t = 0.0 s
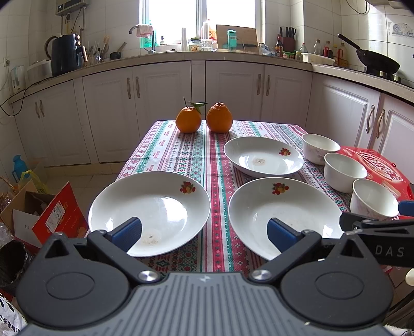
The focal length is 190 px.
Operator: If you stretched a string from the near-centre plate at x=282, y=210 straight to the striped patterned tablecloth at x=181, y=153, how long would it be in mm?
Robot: 279 mm
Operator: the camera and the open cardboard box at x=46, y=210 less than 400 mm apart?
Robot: No
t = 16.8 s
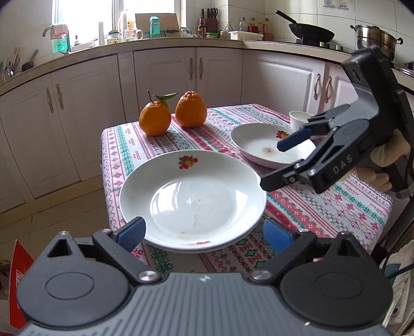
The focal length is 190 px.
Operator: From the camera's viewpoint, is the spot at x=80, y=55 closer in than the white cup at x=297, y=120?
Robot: No
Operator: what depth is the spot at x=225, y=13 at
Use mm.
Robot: 1154 mm
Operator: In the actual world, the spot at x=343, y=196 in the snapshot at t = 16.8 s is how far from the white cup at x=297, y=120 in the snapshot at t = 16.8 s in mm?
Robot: 226 mm
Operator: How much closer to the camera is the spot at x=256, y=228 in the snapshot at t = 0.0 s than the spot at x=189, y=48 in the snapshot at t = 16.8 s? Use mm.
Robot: 696 mm
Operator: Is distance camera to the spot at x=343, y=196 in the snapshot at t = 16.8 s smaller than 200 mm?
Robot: No
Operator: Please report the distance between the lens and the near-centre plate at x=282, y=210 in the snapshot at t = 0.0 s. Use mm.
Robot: 293 mm
